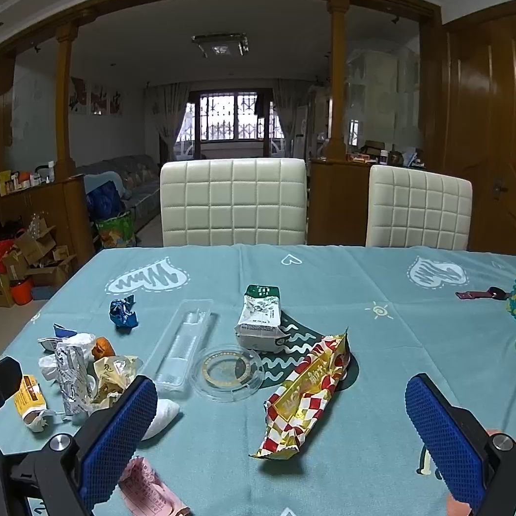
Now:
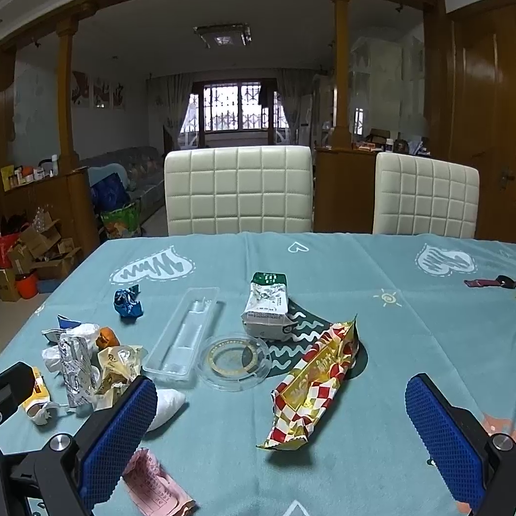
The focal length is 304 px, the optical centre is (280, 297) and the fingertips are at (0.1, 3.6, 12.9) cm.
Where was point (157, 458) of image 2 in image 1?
[152, 466]
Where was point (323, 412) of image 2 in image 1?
[314, 423]
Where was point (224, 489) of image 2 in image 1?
[218, 496]
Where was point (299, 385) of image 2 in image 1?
[291, 396]
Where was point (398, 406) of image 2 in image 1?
[389, 416]
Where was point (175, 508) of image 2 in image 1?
[170, 515]
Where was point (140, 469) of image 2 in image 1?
[135, 477]
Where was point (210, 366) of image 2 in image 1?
[203, 377]
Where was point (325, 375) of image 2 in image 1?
[317, 387]
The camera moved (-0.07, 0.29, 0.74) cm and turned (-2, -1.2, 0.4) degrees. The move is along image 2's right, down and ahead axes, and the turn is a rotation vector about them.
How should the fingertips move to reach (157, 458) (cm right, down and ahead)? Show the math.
Match in image 1: (152, 466)
Lens distortion: too large to triangulate
Estimated depth ~ 22.8 cm
Right of the camera ~ -11.0 cm
Down from the camera ~ 14.5 cm
Offset = (right, down, depth) - fingertips = (-11.0, 14.5, 22.8) - (0.1, 3.6, 12.9) = (-11.1, 10.9, 9.9) cm
Would closing now pinch that exact spot? no
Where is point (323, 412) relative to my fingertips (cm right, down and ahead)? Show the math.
Match in image 1: (314, 423)
Lens distortion: small
With the camera's turn undone = (314, 423) rotated by (2, 1.2, -0.4) degrees = (321, 411)
Disparity in x = 321 - 323 = -2 px, too small to triangulate
Estimated depth ~ 26.5 cm
Right of the camera ~ 4.0 cm
Down from the camera ~ 10.7 cm
Offset = (right, down, depth) - fingertips = (4.0, 10.7, 26.5) - (0.1, 3.6, 12.9) = (3.9, 7.1, 13.6) cm
Would closing now pinch that exact spot? no
